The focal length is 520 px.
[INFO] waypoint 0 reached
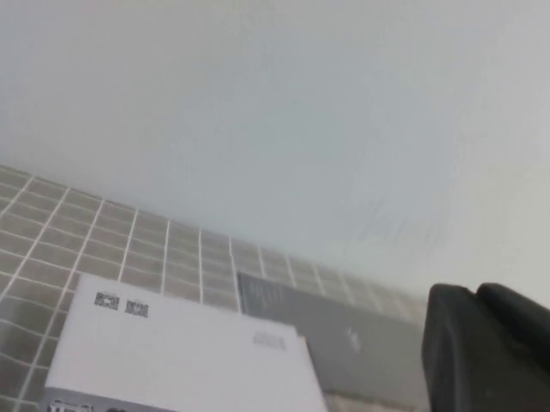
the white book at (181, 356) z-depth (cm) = 41.9
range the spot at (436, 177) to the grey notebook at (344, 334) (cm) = 28.8
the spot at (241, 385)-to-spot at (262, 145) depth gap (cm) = 32.0
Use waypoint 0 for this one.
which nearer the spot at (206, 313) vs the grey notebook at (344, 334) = spot at (206, 313)
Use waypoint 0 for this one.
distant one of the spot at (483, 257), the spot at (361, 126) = spot at (483, 257)
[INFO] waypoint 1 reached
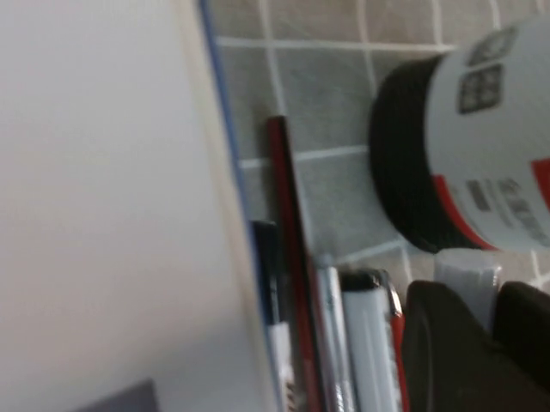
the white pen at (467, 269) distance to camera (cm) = 11.1
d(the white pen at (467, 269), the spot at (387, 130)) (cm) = 9.3
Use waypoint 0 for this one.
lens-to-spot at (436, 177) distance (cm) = 79.3
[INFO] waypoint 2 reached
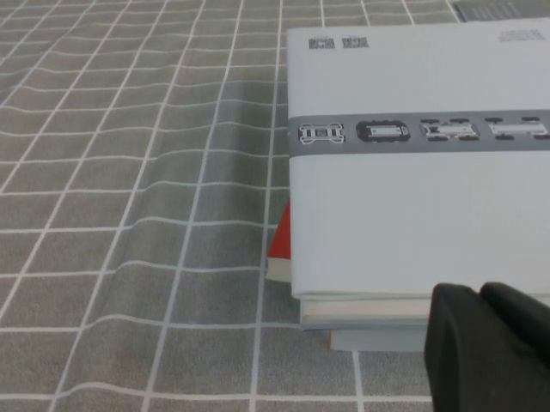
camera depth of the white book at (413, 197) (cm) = 26.3
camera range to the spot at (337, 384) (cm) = 24.9
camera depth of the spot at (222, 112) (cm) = 44.6
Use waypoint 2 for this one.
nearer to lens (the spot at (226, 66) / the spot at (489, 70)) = spot at (489, 70)
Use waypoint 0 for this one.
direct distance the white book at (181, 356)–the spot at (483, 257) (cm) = 62.6
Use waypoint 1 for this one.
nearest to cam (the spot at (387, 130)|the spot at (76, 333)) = spot at (76, 333)
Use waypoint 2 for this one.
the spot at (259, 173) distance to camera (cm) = 37.8
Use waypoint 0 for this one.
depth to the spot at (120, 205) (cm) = 76.1
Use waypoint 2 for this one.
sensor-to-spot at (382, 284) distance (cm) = 22.3
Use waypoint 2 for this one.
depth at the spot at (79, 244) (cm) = 33.7
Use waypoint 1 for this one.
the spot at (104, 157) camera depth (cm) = 8.9
